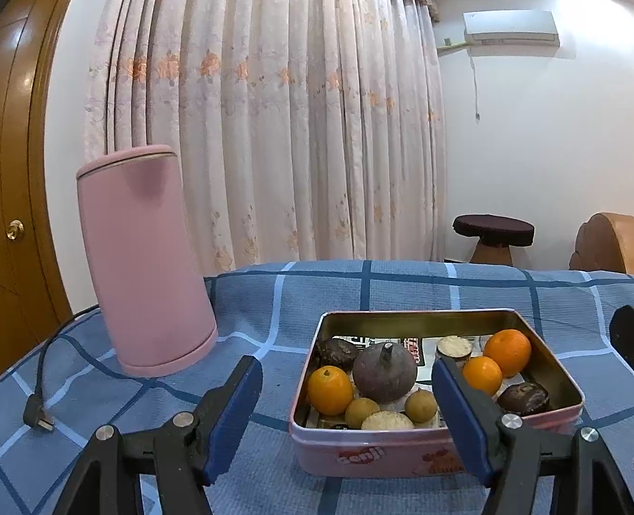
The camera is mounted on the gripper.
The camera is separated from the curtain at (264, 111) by 107.8 cm.
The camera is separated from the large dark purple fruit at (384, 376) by 19.6 cm.
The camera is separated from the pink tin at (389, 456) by 13.7 cm.
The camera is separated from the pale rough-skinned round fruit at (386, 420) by 16.0 cm.
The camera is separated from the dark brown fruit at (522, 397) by 15.7 cm.
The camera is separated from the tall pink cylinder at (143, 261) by 24.4 cm.
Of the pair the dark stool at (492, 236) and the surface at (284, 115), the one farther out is the dark stool at (492, 236).
